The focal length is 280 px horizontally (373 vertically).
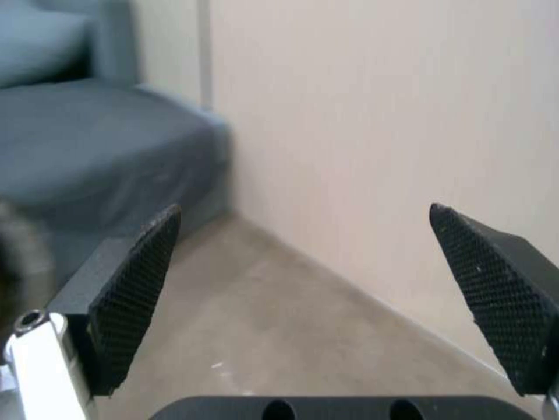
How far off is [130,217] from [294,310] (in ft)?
1.56

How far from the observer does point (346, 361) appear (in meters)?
0.67

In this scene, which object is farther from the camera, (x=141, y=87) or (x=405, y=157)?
(x=141, y=87)

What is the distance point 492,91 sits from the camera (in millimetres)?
518

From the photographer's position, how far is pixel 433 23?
0.54m

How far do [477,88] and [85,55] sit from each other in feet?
4.45

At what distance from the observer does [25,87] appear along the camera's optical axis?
3.307 ft

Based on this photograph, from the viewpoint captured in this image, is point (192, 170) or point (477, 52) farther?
point (192, 170)

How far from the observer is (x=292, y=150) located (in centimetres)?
85.4

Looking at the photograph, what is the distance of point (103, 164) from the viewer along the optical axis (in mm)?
677

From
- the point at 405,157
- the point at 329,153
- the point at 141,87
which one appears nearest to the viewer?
the point at 405,157

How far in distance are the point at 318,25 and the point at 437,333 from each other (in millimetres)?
664

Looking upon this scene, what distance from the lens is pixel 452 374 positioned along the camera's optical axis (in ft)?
2.18

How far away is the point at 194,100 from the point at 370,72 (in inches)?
26.44

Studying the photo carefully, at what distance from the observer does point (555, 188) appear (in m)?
0.51

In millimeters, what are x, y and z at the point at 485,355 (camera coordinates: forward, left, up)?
(676, -500, -263)

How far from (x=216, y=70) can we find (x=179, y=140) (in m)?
0.24

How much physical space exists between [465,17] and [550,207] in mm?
307

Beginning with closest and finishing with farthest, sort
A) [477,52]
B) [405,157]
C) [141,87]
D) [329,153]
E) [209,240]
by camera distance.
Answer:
[477,52] < [405,157] < [329,153] < [209,240] < [141,87]

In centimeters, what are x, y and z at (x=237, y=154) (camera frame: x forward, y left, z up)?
(100.4, 14.6, 14.8)

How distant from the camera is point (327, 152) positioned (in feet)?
2.56

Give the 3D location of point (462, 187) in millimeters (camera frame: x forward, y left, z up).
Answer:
(598, -391, 36)

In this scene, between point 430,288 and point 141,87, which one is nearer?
point 430,288
